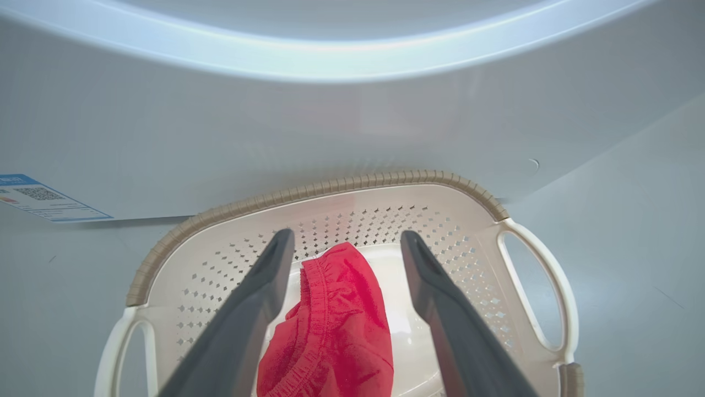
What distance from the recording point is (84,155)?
0.15m

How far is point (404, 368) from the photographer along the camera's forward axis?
0.841ft

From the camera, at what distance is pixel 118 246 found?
27.6 centimetres

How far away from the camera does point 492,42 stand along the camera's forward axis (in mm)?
126

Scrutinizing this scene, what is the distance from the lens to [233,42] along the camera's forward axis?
4.66 inches

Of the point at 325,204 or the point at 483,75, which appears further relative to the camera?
the point at 325,204

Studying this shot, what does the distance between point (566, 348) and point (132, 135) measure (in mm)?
279

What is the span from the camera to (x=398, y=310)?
27.9 cm

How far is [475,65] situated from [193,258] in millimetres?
208

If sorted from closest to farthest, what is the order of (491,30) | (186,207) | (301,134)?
(491,30), (301,134), (186,207)

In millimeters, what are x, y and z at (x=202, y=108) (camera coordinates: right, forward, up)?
(-75, 134, 43)

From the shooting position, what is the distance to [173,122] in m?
0.14

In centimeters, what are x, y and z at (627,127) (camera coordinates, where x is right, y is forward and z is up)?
(22.5, 20.8, 5.5)

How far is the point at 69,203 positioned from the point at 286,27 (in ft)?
0.74

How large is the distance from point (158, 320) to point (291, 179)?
0.13 metres

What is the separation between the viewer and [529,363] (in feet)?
0.59

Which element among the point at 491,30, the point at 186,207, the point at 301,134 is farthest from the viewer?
the point at 186,207

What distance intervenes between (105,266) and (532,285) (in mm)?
471

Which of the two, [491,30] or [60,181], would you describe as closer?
[491,30]

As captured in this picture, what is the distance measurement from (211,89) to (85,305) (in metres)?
0.28

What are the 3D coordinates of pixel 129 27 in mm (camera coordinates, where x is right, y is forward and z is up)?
(-90, 104, 68)

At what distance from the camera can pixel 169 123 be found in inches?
5.51

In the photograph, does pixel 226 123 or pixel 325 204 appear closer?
pixel 226 123
